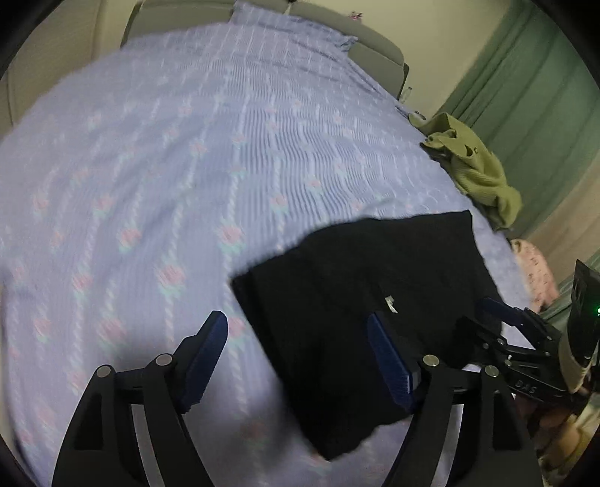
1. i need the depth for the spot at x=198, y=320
Roughly 169 millimetres.
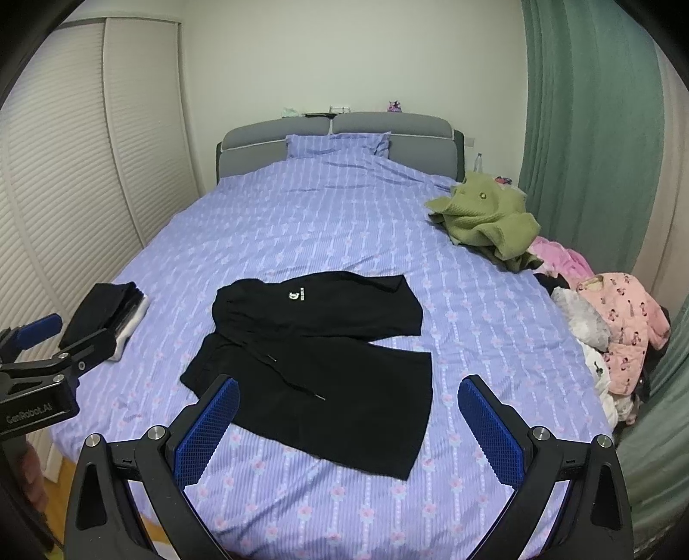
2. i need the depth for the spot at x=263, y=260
Roughly 822 millimetres.
